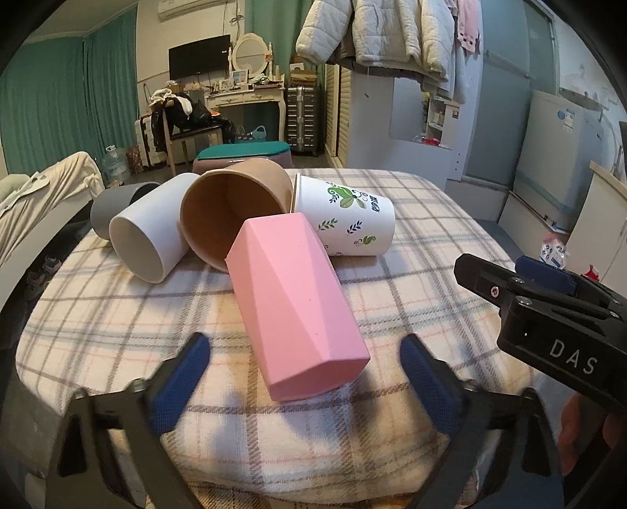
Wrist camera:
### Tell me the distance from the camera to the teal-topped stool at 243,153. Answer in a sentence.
The teal-topped stool at 243,153 has a depth from the camera of 66 cm.

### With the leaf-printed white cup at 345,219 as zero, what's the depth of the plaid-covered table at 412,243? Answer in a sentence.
The camera's distance to the plaid-covered table at 412,243 is greater than its distance to the leaf-printed white cup at 345,219 by 6 cm.

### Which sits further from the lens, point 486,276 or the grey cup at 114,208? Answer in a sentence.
For the grey cup at 114,208 versus point 486,276, the deeper object is the grey cup at 114,208.

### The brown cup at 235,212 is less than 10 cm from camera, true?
Nope.

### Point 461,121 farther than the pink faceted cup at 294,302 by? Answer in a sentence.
Taking the pink faceted cup at 294,302 as the reference, point 461,121 is farther away by 82 cm.

